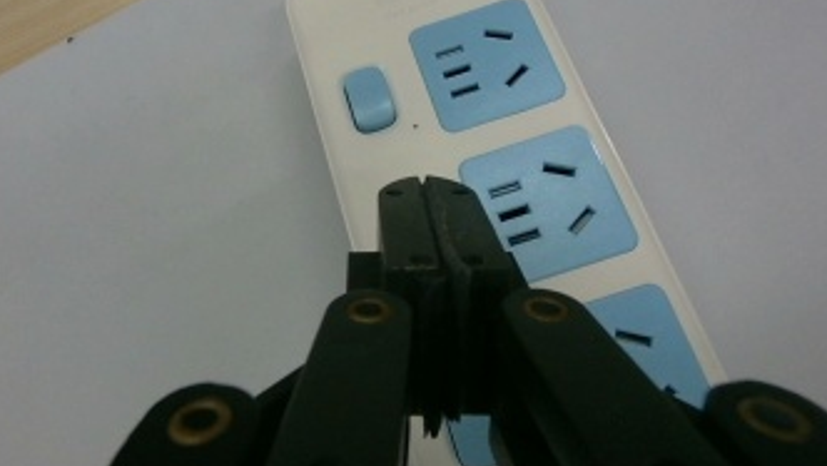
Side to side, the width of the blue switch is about 1 cm.
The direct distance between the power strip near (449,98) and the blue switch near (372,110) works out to 2 cm.
